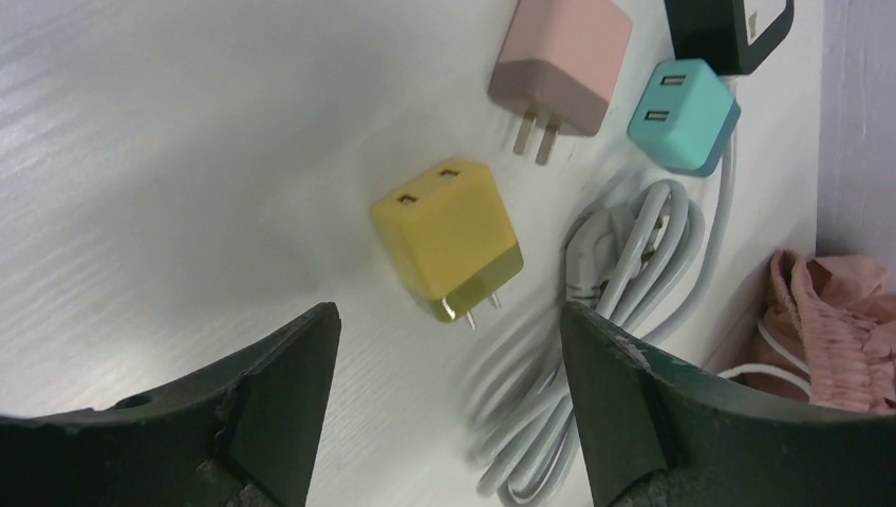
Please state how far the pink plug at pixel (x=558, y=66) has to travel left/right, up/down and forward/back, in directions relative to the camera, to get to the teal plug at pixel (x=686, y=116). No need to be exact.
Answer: Right 69 millimetres / down 2 millimetres / forward 51 millimetres.
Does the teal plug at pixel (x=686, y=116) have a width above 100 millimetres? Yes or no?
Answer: No.
